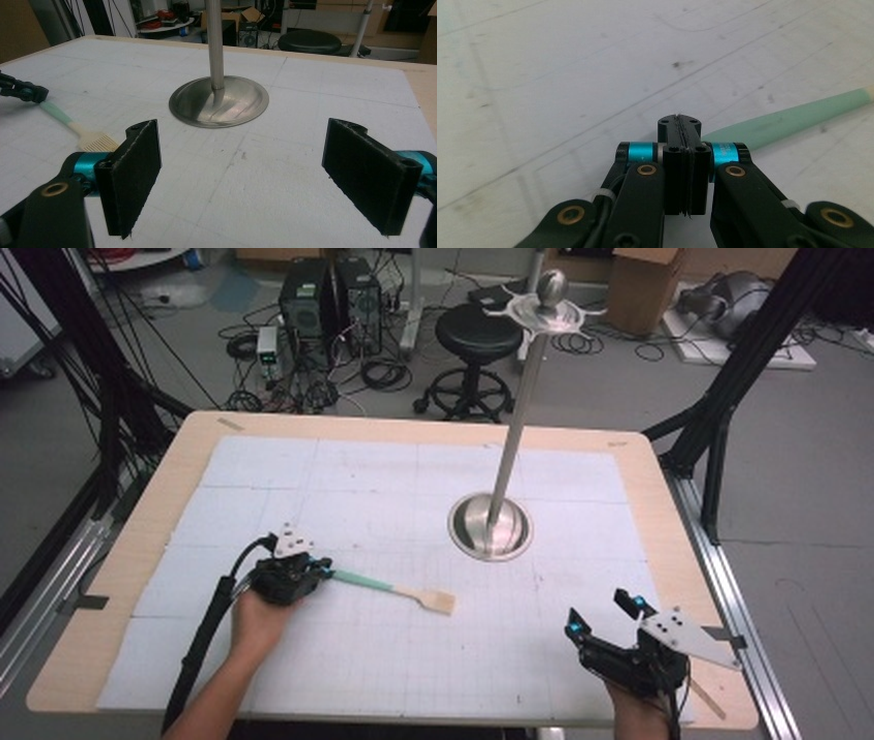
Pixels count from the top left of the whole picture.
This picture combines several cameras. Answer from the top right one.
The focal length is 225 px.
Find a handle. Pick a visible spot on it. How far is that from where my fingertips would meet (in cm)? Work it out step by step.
Where the fingertips would meet: at (674, 138), depth ~ 11.4 cm
Handle: at (792, 118), depth ~ 12.3 cm
Forward = object depth - fingertip depth = 12.3 - 11.4 = 0.9 cm
Right of the fingertips ~ 6.6 cm
Down from the fingertips ~ -1.1 cm
Distance = sqrt(forward**2 + right**2 + down**2) = sqrt(0.9**2 + 6.6**2 + (-1.1)**2) = 6.8 cm
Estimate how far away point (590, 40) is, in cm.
15.4
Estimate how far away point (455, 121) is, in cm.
12.3
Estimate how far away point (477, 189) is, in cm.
10.4
